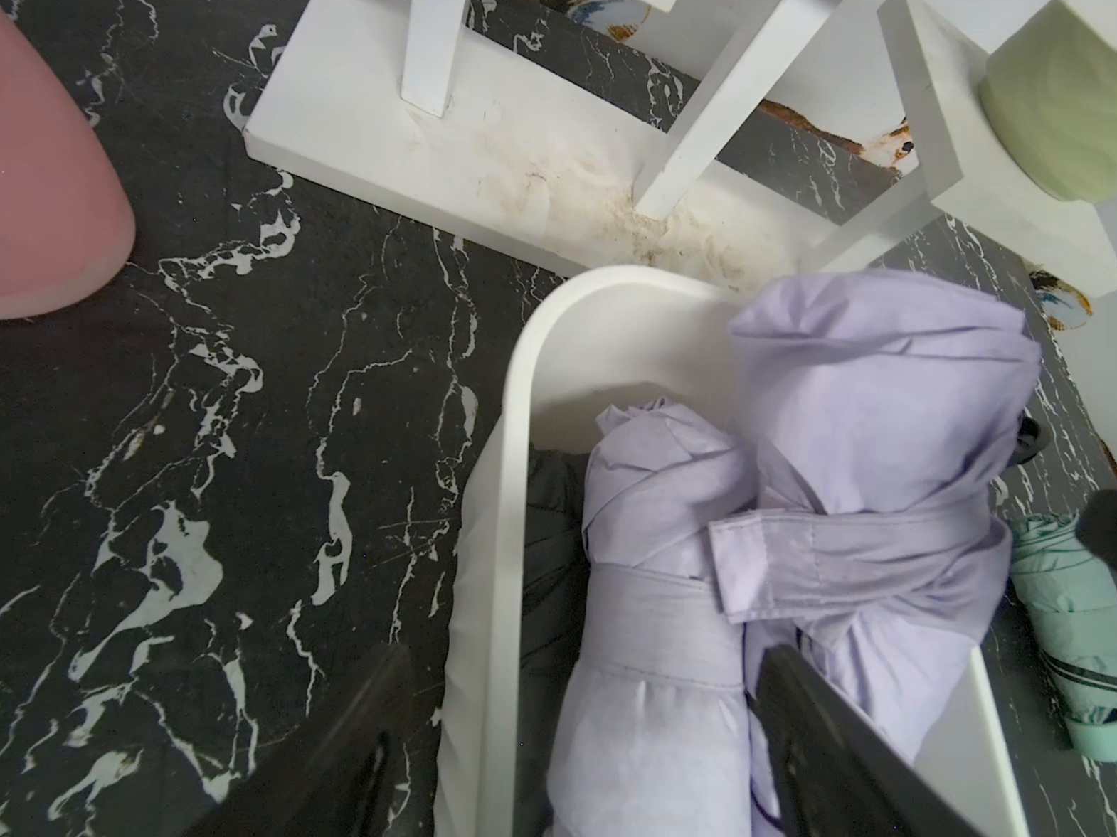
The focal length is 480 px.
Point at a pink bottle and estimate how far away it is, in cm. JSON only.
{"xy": [26, 216], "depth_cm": 15.8}
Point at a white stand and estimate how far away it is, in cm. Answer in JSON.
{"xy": [790, 17], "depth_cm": 22.2}
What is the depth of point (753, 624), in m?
0.140
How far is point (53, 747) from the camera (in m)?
0.155
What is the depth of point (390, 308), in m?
0.251
